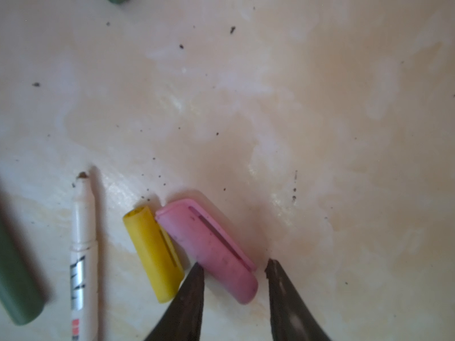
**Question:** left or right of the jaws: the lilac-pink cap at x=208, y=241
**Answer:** left

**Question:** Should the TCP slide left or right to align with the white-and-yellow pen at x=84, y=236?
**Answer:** left

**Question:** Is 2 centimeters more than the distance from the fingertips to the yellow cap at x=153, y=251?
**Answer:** no

